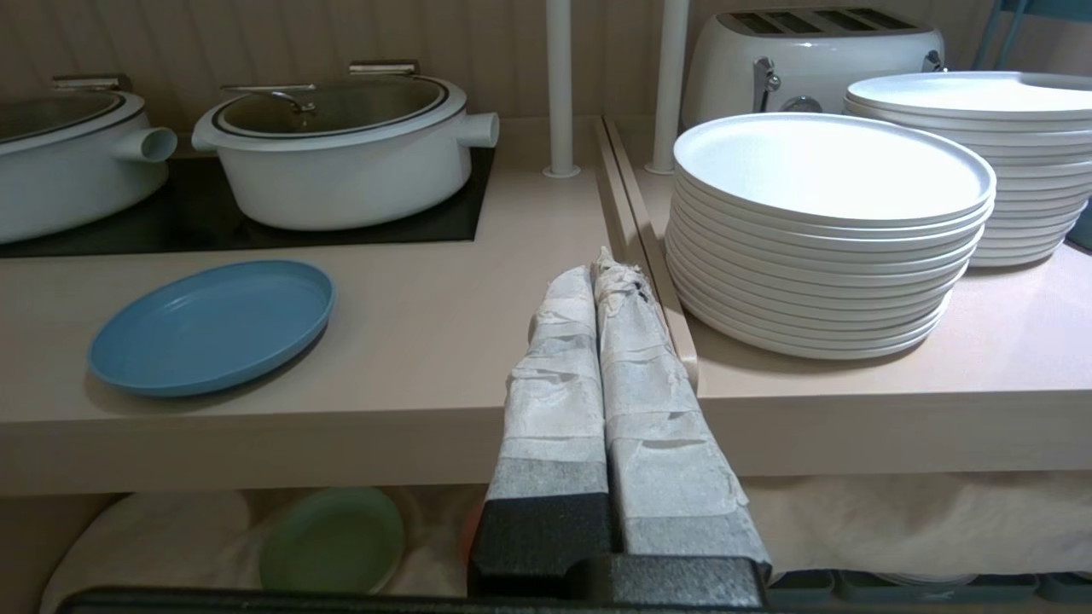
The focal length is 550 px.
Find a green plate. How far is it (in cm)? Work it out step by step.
Position in the image: (335, 544)
Opposite edges: (268, 536), (403, 541)
Apparent size = sqrt((403 - 268)^2 + (541 - 536)^2) = 135 px
True size: about 19.0 cm
Distance = focal length * true size / apparent size = 550 * 19.0 / 135 = 77.4 cm
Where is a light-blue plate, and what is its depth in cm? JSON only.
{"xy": [206, 333], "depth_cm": 48.2}
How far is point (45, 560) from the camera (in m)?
0.735
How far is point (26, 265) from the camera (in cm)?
60.7
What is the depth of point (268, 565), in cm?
72.7
